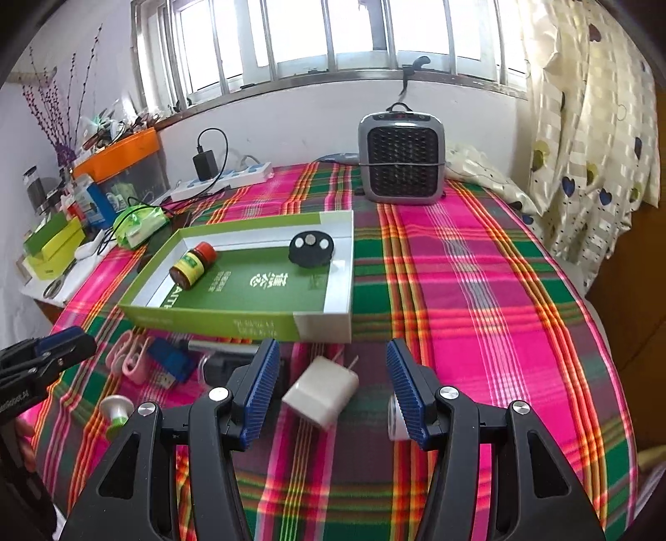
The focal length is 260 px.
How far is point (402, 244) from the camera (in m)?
0.28
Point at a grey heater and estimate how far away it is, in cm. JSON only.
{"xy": [401, 160], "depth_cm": 30.3}
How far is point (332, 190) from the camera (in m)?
0.42
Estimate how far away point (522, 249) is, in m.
0.25
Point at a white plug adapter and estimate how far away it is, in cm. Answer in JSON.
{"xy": [321, 389], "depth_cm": 14.5}
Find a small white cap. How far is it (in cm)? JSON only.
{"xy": [393, 418], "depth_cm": 13.7}
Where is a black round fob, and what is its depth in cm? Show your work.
Location: (311, 249)
Edge pixels: (288, 249), (333, 249)
Span in pixels = 333 − 288 = 45 px
Physical span ≈ 4.7 cm
Depth = focal length × physical span / span in pixels = 260 × 4.7 / 45 = 27.2 cm
